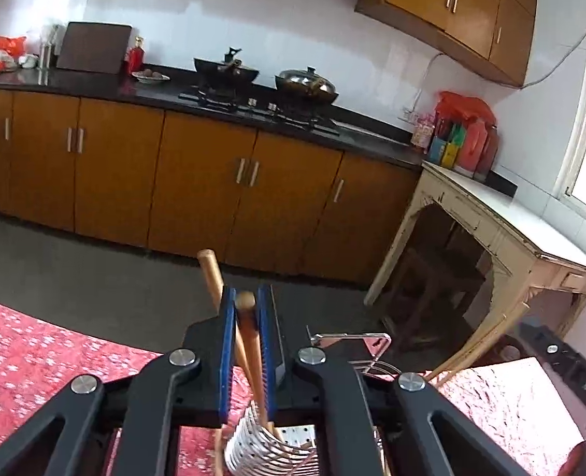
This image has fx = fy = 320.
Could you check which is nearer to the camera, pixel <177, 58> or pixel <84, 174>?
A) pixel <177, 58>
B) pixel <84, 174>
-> B)
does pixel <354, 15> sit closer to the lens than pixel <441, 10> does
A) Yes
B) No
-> B)
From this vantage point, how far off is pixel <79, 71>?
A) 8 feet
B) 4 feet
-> B)
